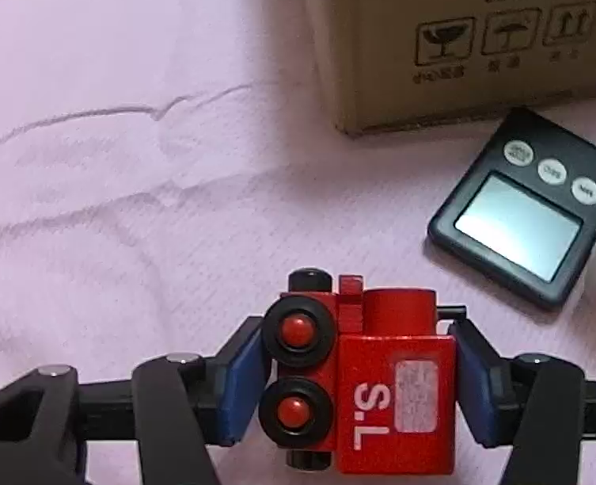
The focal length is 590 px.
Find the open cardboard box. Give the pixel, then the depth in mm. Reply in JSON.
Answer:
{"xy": [566, 30], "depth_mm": 183}

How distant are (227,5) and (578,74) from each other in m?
0.163

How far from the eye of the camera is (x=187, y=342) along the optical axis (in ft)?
0.605

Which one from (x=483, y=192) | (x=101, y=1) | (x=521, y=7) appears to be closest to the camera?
(x=521, y=7)

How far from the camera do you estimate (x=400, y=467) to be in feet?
0.420

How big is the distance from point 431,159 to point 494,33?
5.2cm

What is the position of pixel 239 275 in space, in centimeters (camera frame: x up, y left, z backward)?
(-1.1, 1.9, -19.5)

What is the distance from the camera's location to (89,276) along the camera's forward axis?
0.199 meters

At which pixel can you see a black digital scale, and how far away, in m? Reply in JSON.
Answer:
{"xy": [525, 204], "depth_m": 0.189}

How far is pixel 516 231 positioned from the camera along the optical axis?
0.185 metres

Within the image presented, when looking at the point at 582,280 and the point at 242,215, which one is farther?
the point at 242,215

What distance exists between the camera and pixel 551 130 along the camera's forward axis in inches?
7.96

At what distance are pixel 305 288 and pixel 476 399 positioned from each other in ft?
0.184

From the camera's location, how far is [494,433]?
0.101m

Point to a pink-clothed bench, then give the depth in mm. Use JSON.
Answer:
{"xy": [66, 71], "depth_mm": 254}

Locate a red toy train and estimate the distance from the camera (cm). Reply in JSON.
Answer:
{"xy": [367, 376], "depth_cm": 13.3}

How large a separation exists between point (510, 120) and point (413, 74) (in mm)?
43

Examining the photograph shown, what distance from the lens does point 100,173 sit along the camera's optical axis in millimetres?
221

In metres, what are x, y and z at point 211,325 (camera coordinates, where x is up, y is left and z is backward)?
(-0.027, 0.028, -0.187)

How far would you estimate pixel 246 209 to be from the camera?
0.678 ft

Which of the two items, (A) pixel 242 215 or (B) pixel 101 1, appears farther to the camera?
(B) pixel 101 1
